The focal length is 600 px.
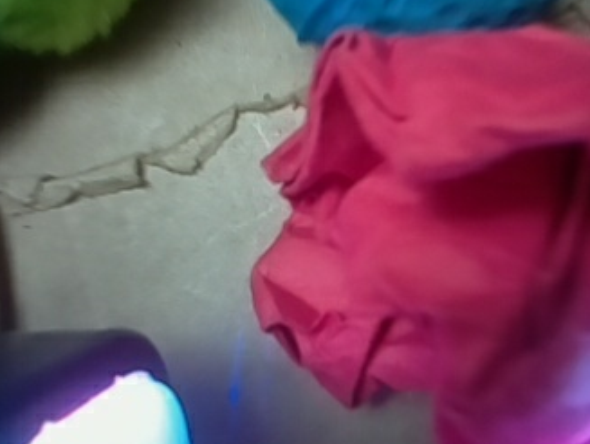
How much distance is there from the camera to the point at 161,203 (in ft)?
0.301

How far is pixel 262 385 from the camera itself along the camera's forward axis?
0.284 feet

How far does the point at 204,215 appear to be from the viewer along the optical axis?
90 mm

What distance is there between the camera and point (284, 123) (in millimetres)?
89

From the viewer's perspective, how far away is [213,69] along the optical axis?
0.302 ft

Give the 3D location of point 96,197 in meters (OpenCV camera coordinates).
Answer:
(-0.030, -0.004, 0.094)

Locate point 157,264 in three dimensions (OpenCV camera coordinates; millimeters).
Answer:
(-20, 6, 91)

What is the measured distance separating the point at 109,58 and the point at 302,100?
32mm

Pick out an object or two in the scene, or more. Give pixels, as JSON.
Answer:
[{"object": "red paper", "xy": [506, 210]}]

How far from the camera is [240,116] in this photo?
9.1 centimetres

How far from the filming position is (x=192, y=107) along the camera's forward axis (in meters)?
0.092

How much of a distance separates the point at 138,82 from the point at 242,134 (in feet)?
0.062

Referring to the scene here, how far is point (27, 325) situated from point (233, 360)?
0.032 metres

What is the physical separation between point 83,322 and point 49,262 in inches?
0.41

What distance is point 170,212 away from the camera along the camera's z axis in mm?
91
